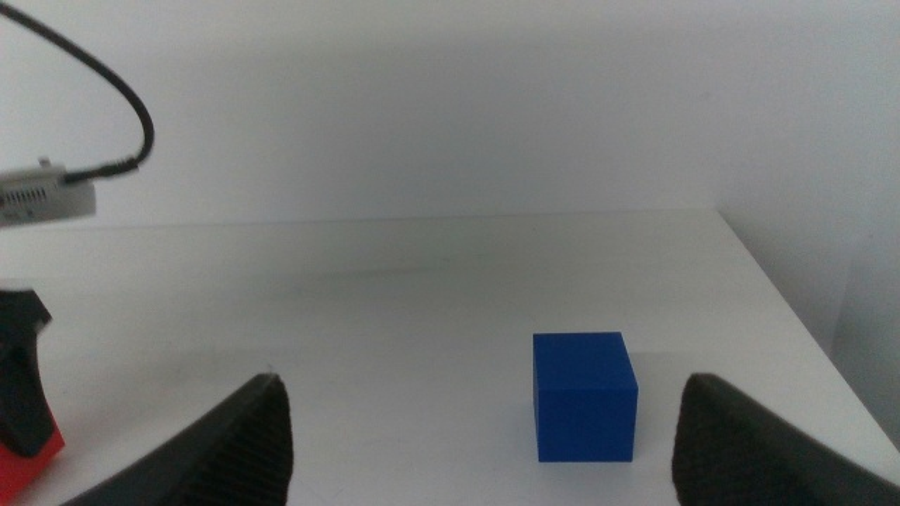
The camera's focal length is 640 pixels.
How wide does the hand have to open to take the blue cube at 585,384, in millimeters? Something like 50 millimeters.
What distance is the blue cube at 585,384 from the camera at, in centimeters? 32.1 centimeters from the camera.
